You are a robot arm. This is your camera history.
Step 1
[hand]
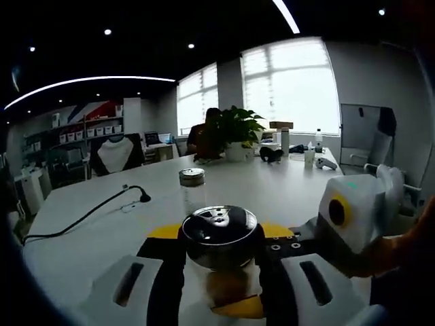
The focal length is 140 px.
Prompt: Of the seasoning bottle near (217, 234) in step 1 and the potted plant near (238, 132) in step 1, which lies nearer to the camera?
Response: The seasoning bottle.

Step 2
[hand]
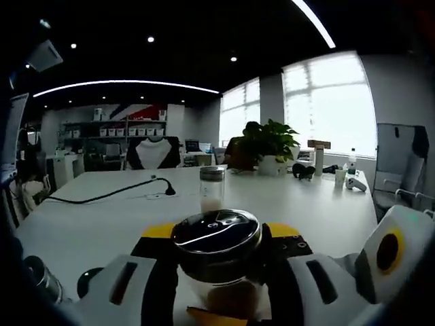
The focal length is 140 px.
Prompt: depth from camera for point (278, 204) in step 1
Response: 36.5 cm.

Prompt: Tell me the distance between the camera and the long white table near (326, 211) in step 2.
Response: 32.8 cm.

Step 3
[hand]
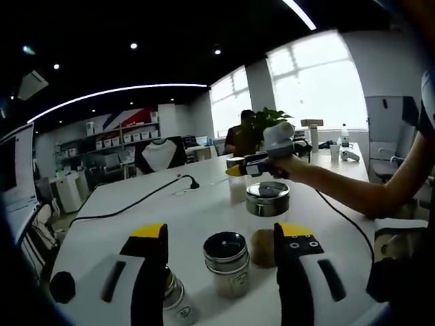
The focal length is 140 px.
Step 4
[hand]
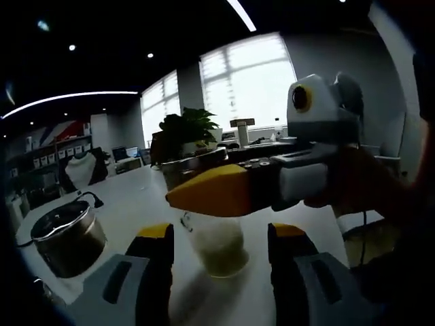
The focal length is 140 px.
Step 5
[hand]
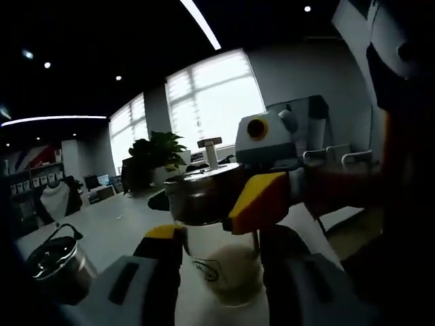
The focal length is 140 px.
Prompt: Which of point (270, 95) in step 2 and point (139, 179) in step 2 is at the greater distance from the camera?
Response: Point (270, 95) in step 2.

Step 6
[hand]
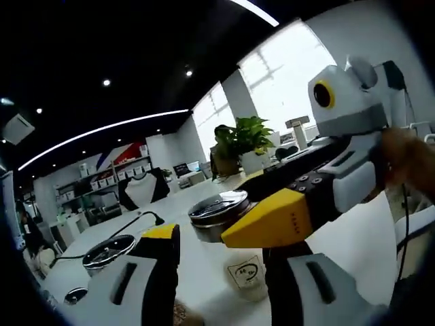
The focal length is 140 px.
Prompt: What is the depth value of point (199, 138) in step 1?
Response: 101.4 cm.

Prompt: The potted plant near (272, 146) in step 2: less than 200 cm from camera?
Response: Yes.

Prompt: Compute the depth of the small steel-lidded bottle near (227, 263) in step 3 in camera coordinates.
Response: 10.6 cm.

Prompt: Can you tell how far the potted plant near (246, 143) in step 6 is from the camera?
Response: 87.3 cm.

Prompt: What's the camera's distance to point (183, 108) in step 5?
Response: 252.9 cm.

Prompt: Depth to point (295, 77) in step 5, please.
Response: 178.4 cm.

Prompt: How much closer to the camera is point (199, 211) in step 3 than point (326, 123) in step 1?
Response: 137.5 cm.

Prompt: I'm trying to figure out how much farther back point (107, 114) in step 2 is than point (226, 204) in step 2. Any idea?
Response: 320.3 cm.

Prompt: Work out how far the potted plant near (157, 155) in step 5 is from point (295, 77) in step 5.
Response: 225.4 cm.

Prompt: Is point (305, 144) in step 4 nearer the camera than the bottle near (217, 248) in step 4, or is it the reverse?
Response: The bottle near (217, 248) in step 4.

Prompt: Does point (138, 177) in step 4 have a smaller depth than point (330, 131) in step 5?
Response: Yes.

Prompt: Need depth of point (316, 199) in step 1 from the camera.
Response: 35.3 cm.

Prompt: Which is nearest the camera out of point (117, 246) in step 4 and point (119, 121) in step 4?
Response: Point (117, 246) in step 4.

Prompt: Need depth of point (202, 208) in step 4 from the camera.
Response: 7.3 cm.

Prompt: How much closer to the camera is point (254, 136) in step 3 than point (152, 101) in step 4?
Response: 234.0 cm.

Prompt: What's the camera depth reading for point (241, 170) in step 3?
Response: 35.4 cm.

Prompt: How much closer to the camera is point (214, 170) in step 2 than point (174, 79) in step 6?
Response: 241.7 cm.

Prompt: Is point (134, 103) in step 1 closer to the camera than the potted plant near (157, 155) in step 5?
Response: No.

